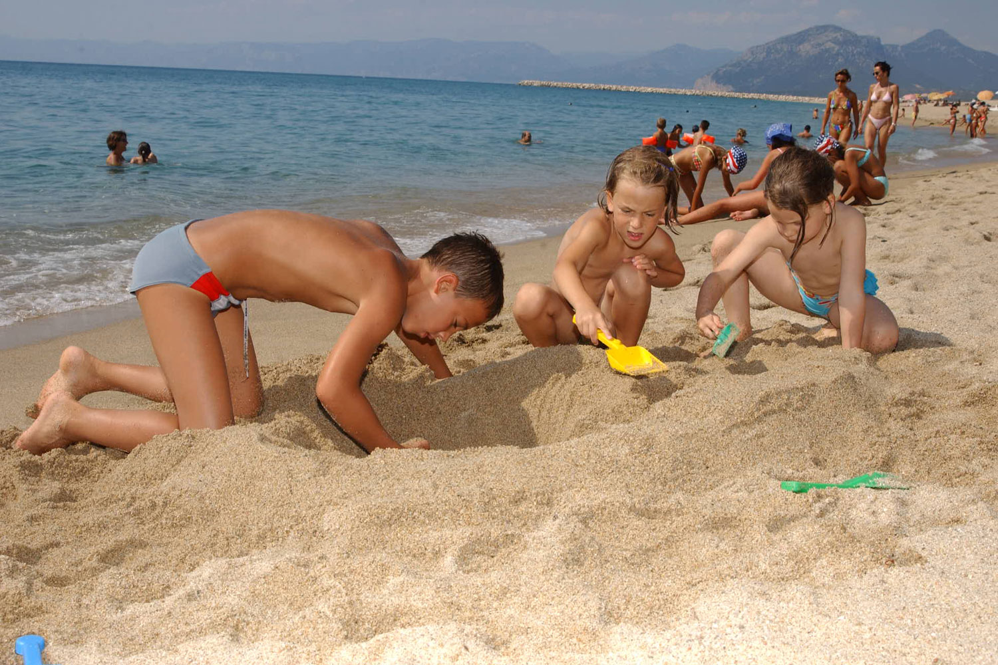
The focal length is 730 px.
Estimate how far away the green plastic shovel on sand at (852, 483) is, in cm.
198.0
